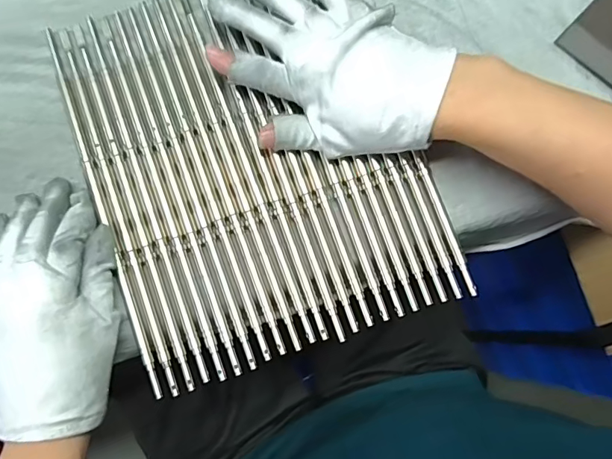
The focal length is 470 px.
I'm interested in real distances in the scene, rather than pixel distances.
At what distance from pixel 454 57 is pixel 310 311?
175 mm

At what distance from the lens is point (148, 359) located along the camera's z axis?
0.280m

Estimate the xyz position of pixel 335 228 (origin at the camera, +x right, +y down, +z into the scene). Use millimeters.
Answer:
(19, 0, 310)

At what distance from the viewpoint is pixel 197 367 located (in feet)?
0.928

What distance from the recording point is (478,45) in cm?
35.6

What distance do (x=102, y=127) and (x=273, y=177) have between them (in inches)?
4.76

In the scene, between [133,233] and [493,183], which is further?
[493,183]

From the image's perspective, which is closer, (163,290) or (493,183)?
(163,290)

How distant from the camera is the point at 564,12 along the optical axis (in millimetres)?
364

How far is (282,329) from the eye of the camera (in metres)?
0.293

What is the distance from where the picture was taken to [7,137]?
0.310 metres

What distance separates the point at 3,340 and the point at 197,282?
0.111 meters

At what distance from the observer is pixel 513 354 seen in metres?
0.863

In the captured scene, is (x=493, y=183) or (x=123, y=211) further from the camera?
(x=493, y=183)

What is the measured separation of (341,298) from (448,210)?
0.312ft

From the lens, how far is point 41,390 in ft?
0.791

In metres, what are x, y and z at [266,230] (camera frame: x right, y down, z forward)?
(-0.026, 0.001, 0.306)

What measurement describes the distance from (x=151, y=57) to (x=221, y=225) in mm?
133

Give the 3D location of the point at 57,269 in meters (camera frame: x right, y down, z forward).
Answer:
(-0.141, 0.022, 0.258)

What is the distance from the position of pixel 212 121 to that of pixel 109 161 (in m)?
0.074

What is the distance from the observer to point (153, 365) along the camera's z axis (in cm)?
28.0
